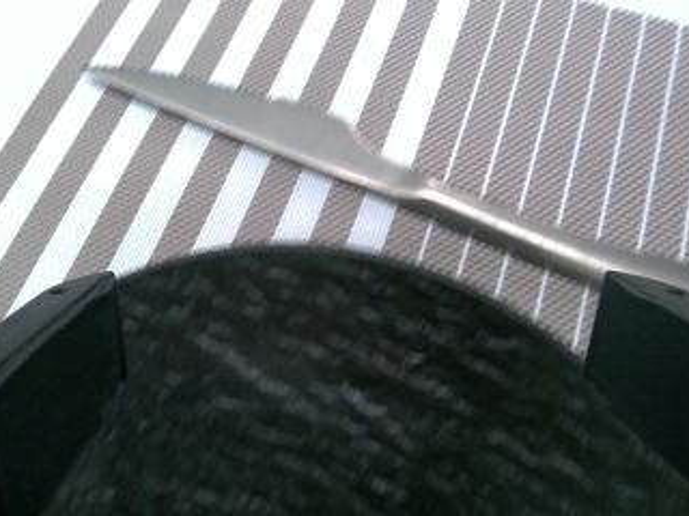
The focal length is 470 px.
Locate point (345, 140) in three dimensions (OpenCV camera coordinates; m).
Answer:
(0.000, -0.039, 0.158)

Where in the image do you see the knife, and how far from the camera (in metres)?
(326, 138), 0.158 metres

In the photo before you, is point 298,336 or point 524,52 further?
point 524,52

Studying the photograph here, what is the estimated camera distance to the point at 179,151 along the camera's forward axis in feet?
0.511

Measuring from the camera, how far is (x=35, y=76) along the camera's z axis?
0.162m

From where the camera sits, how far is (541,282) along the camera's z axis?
0.147m

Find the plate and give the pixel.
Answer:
(360,418)

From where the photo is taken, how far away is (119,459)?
0.113 metres

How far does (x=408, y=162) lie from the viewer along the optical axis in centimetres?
15.8

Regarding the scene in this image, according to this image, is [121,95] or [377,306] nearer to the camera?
[377,306]

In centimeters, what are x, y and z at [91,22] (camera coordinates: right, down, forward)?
(-9.7, -9.1, 17.1)

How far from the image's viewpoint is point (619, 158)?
0.530 ft

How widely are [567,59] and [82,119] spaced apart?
174mm

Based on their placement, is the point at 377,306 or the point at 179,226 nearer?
the point at 377,306

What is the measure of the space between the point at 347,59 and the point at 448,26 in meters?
0.040

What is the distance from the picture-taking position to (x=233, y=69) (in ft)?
0.548

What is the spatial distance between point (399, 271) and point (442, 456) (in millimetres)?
47

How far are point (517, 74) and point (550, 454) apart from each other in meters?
0.126

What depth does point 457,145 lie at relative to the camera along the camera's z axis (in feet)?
0.526
